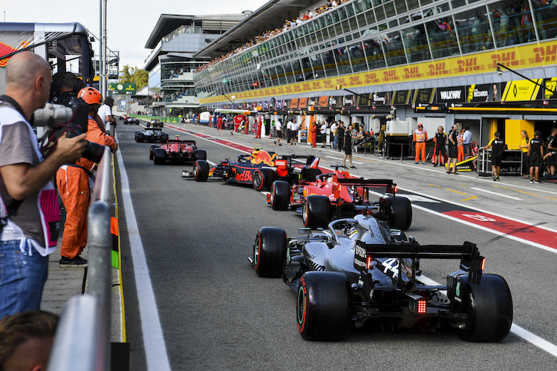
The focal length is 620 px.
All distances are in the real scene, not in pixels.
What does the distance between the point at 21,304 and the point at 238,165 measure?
14.2 metres

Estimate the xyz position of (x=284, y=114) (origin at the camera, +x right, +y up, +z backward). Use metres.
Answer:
(0.56, 6.32, -55.47)

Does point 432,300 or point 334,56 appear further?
point 334,56

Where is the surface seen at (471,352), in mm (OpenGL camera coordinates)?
(1616, -1399, -5195)

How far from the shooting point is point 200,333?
5488 millimetres

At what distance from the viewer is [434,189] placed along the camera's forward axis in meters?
18.6

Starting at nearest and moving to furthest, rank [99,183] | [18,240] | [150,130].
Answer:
1. [99,183]
2. [18,240]
3. [150,130]

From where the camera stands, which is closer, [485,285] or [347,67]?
[485,285]

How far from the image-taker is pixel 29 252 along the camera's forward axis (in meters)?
3.09

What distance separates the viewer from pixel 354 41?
4344 cm

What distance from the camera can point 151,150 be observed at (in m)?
24.9

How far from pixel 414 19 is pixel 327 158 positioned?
1070 centimetres

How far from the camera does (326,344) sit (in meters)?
5.28

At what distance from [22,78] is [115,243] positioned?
5.23 ft

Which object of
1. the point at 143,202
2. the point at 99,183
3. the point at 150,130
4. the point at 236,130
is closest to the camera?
the point at 99,183

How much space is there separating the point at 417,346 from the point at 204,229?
5.82 meters

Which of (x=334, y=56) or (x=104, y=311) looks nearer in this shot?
(x=104, y=311)

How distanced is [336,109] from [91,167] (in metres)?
36.7

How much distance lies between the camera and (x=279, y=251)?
285 inches

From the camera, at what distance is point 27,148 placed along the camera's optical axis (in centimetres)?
305

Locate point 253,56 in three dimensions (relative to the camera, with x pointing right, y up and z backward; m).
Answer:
(-2.84, 14.72, -71.06)

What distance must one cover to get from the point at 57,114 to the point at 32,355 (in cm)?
175

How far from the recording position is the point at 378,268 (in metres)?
5.96
